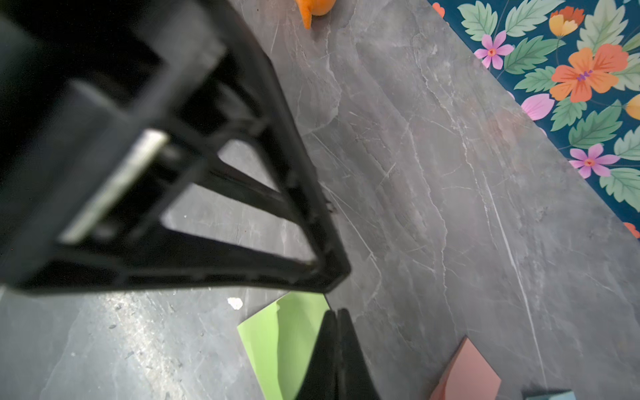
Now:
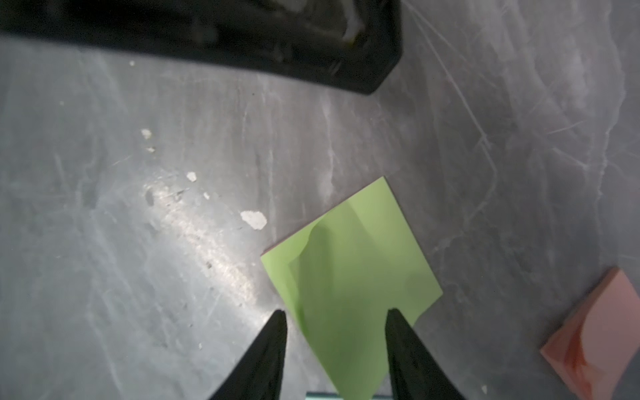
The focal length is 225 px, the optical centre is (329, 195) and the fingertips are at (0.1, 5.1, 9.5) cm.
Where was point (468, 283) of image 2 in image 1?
[370, 349]
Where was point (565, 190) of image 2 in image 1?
[423, 285]
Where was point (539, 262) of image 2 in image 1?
[415, 334]
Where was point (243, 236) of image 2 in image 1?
[227, 314]
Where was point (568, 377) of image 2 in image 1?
out of view
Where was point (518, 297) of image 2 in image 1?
[405, 360]
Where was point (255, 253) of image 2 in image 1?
[233, 325]
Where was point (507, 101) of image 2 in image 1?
[382, 234]
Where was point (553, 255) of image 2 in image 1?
[423, 328]
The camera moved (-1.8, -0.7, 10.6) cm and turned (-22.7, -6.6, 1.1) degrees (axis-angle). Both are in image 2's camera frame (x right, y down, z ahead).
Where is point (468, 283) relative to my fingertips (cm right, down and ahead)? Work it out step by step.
In image 1: (370, 349)
Lens distortion: small
With the camera's turn undone = (370, 349) rotated by (22.7, 6.6, -1.1) degrees = (391, 243)
Disparity in x = 391 - 468 = -77 px
Pixels from centre = 391 - 329 = 62 px
Depth = (focal length × move right - pixels from centre × move ahead) / disparity = (225 × (-1.8) - 62 × 10.6) / (-77) = (-405 - 657.2) / (-77) = -1062.2 / (-77) = 13.8 cm
Right of the camera ≈ 8.5 cm
Down from the camera ≈ 5.1 cm
Offset = (right, down, depth) - fingertips = (8.5, 5.1, 13.8) - (0.1, 5.1, 9.5) = (8.4, 0.0, 4.3) cm
Between the fingers? no
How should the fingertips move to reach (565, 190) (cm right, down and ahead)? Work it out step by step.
In image 1: (423, 285)
Lens distortion: small
With the camera's turn undone = (423, 285) rotated by (22.7, 6.6, -1.1) degrees = (448, 192)
Disparity in x = 448 - 565 = -117 px
Pixels from centre = 448 - 329 = 119 px
Depth = (focal length × move right - pixels from centre × move ahead) / disparity = (225 × (-1.8) - 119 × 10.6) / (-117) = (-405 - 1261.4) / (-117) = -1666.4 / (-117) = 14.2 cm
Right of the camera = (x - centre x) × depth / focal length = (565 - 329) × 14.2 / 225 = 14.9 cm
Down from the camera = (y - centre y) × depth / focal length = (190 - 195) × 14.2 / 225 = -0.3 cm
Offset = (right, down, depth) - fingertips = (14.9, -0.3, 14.2) - (0.1, 5.1, 9.5) = (14.8, -5.4, 4.7) cm
Between the fingers? no
